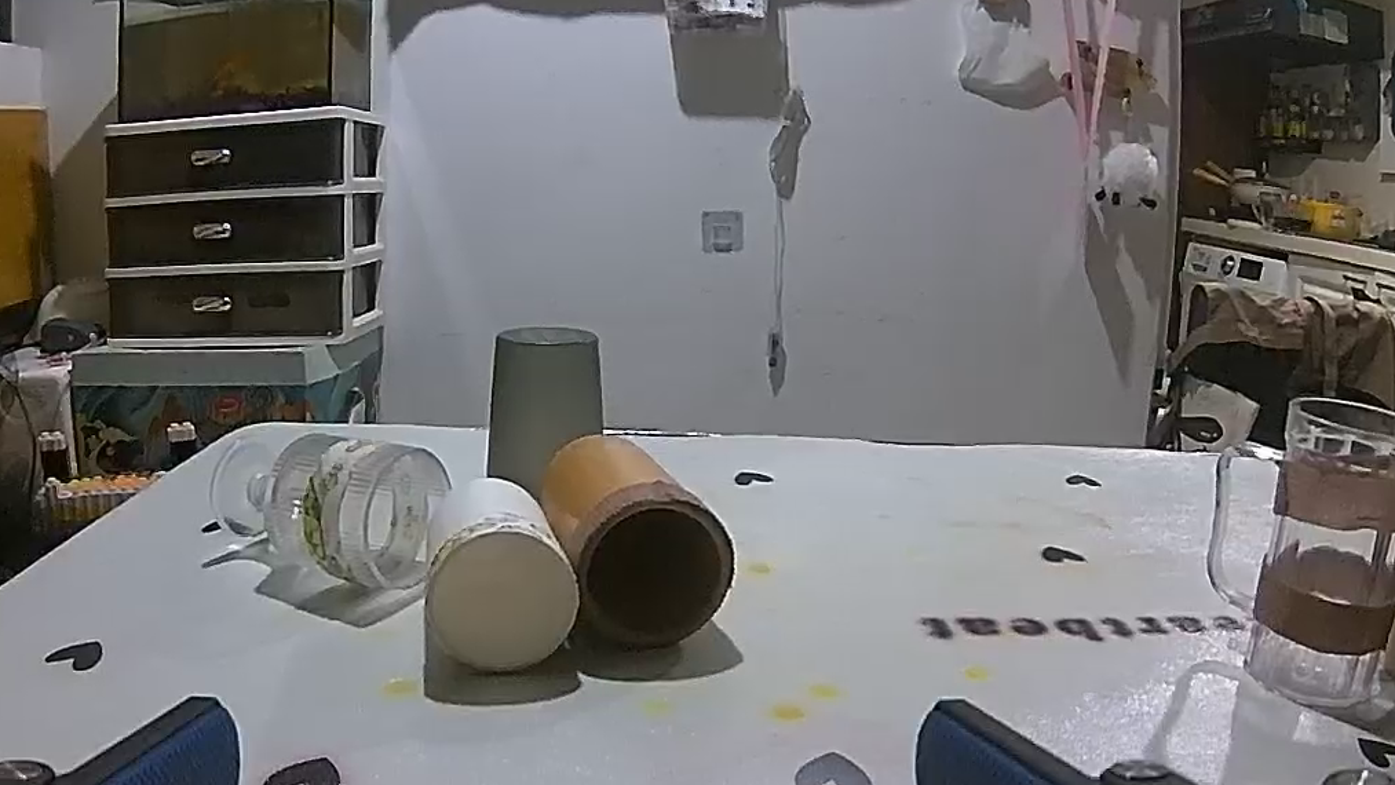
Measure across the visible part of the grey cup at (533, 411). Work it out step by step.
True size ≈ 6.3 cm
Opposite edges: (491, 409), (602, 415)
Apparent size = √((602 - 491)² + (415 - 409)²) = 111 px
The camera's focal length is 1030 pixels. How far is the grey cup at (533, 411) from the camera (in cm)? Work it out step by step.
Depth = focal length · true size / apparent size = 1030 · 6.3 / 111 = 58.5 cm
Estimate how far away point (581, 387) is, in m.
0.58
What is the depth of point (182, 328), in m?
1.19
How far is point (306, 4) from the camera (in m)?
1.11
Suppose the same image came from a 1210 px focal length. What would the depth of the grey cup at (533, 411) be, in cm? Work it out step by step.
Depth = focal length · true size / apparent size = 1210 · 6.3 / 111 = 68.7 cm
